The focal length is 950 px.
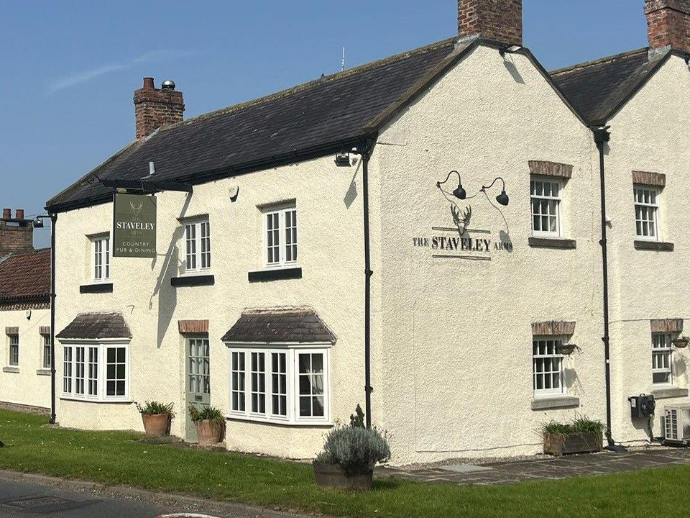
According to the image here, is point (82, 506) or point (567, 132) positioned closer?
point (82, 506)

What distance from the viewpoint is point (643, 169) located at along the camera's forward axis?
19.8 meters

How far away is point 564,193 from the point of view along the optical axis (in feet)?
61.1

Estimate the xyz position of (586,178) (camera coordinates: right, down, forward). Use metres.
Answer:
(4.74, -1.59, 18.86)

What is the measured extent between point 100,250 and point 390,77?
29.8 feet

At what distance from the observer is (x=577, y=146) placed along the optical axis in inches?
740

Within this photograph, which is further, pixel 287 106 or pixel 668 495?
pixel 287 106

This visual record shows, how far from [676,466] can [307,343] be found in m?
6.27

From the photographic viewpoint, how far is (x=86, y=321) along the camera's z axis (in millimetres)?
22923

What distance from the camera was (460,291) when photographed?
1673cm

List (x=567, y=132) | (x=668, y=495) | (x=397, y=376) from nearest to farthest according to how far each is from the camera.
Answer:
(x=668, y=495)
(x=397, y=376)
(x=567, y=132)

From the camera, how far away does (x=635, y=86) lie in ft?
64.6

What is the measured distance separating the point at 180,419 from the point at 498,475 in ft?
26.9

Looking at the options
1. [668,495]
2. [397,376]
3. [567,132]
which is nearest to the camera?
[668,495]

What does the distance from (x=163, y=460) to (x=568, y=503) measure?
7.00m

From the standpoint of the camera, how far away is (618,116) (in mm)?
19413

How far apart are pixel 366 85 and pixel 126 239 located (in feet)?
19.6

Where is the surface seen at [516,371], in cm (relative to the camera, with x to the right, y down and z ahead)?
(310, 204, 1730)

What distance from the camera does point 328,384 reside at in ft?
54.5

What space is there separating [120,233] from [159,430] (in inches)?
172

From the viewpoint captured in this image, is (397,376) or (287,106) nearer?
(397,376)

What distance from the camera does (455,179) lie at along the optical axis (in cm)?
1694

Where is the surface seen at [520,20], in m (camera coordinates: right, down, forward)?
(3.36, -4.59, 18.39)
